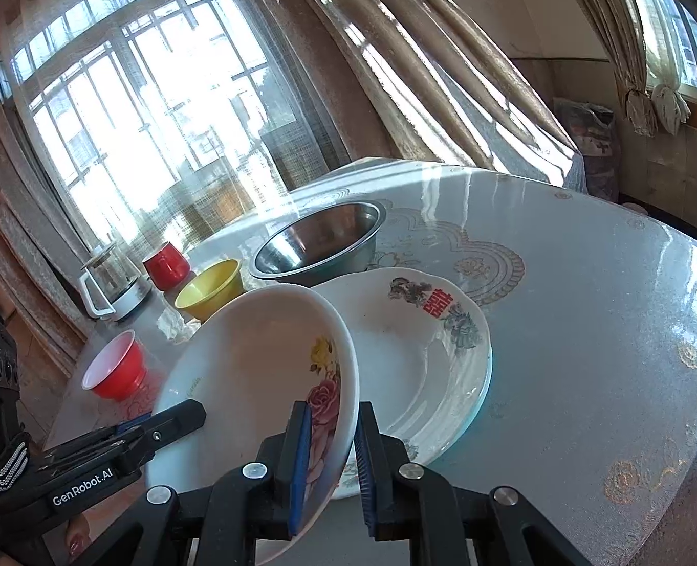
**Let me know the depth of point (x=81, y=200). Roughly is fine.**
34 inches

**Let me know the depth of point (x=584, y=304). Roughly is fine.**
8 inches

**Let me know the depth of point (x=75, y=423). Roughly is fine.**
13 inches

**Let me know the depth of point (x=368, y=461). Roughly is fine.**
3 inches

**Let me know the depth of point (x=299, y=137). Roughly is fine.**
43 inches

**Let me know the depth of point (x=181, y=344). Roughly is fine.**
15 inches

